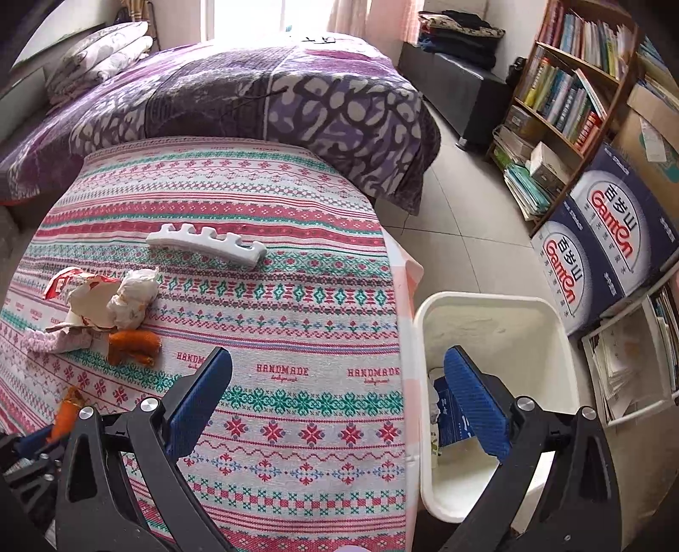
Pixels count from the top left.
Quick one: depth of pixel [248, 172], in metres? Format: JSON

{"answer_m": 0.310}

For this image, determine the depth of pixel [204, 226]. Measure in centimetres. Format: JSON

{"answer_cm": 25.2}

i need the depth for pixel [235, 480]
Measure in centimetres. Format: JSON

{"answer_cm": 13.6}

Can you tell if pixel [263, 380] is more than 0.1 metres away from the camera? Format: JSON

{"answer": true}

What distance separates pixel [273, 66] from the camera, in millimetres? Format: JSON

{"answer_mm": 386}

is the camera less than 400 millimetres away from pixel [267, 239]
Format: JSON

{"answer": true}

